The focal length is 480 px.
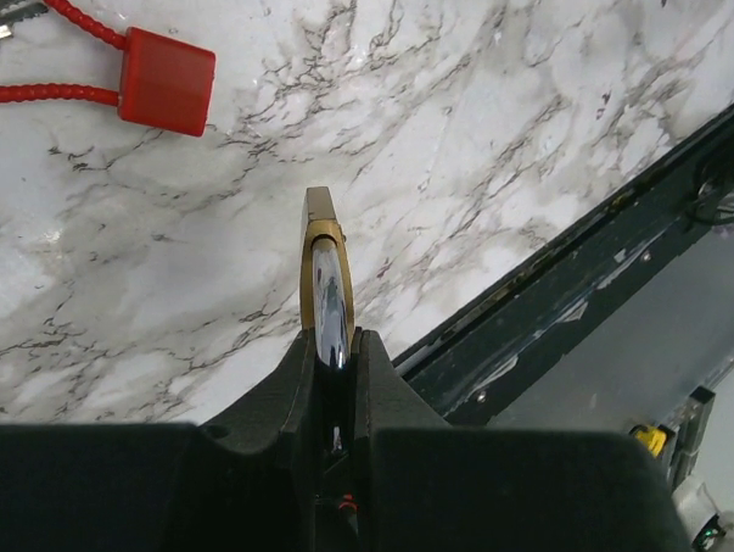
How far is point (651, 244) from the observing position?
500mm

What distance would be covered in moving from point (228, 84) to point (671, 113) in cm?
40.0

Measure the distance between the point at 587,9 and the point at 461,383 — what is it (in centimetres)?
29.2

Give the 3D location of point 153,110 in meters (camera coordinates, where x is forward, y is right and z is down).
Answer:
(0.181, -0.081, -0.063)

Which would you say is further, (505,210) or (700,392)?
(700,392)

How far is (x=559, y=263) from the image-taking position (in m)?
0.425

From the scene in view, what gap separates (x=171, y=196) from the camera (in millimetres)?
215

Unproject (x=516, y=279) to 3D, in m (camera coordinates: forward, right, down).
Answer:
(0.398, 0.125, 0.003)

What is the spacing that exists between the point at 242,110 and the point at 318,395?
0.167 metres

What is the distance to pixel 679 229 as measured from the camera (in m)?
0.526

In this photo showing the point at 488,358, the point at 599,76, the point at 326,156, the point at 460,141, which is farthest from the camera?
the point at 488,358

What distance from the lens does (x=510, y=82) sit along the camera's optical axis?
30.1 cm

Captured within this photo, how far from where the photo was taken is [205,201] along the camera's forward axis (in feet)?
0.737

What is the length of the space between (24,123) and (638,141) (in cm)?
43.7

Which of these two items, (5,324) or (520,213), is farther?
(520,213)

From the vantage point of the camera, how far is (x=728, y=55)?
436 mm

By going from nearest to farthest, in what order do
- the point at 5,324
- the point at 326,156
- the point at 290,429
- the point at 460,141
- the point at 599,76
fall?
the point at 290,429 → the point at 5,324 → the point at 326,156 → the point at 460,141 → the point at 599,76

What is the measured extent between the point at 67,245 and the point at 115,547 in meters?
0.206

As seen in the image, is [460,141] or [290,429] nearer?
[290,429]

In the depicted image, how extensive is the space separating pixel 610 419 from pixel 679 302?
0.598 feet

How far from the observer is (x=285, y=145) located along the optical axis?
0.236 m

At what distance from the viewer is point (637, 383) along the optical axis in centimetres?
65.3

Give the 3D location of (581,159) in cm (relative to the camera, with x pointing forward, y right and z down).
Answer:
(37.6, 16.9, -9.2)
